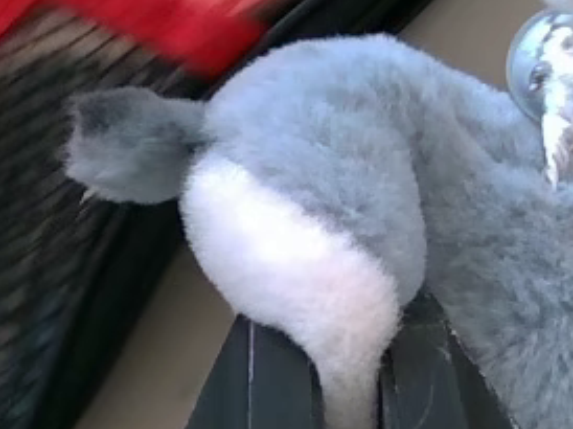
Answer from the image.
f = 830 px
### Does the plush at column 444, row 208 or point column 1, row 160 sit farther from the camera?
It would be point column 1, row 160.

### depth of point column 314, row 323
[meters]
0.095 meters or so.

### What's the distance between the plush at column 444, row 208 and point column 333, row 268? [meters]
Just about 0.024 meters.

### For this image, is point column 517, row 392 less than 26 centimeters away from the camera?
yep

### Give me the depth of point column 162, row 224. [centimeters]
16.0 centimeters from the camera.

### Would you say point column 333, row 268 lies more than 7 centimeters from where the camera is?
yep

